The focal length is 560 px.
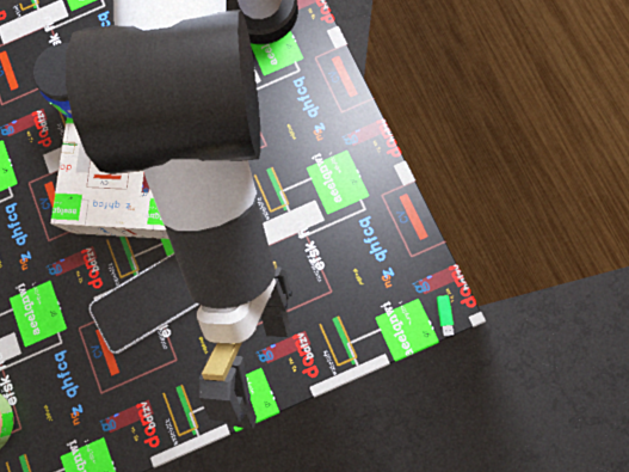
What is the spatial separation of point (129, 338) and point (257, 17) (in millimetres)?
471

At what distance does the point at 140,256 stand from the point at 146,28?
0.52m

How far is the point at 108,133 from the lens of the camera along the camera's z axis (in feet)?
0.91

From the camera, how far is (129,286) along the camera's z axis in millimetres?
744

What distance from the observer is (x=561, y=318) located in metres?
1.57

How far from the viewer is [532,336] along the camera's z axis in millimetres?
1568

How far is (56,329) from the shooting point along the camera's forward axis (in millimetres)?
745

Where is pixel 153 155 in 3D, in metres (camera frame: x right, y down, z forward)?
(-0.084, -0.042, 0.291)

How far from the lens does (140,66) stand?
270mm

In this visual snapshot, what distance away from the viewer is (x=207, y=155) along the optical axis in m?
0.30

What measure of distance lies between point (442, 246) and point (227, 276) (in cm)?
46.4

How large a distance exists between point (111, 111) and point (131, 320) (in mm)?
515

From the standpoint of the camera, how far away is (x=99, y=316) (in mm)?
738

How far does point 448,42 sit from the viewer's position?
39.14 inches

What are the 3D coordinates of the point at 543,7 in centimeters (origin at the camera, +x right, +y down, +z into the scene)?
(27.6, -27.5, 69.2)

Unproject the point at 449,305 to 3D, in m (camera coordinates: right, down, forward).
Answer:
(0.172, 0.088, 0.725)
